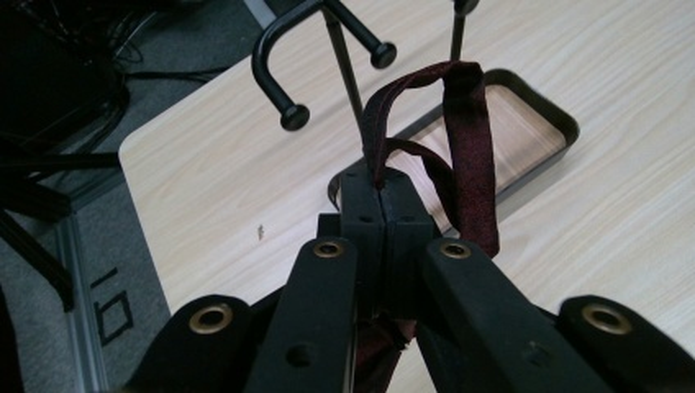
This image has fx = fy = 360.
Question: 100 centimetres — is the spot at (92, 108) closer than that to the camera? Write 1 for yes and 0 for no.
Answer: 0

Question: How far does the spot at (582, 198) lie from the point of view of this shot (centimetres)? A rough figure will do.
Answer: 29 centimetres from the camera.

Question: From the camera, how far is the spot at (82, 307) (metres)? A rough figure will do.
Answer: Roughly 1.08 metres.

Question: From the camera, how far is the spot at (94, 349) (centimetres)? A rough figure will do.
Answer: 102 centimetres from the camera.

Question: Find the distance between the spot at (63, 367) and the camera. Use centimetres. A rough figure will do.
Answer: Looks like 102 centimetres.

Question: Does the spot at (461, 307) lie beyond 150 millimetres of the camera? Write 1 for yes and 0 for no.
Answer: 0

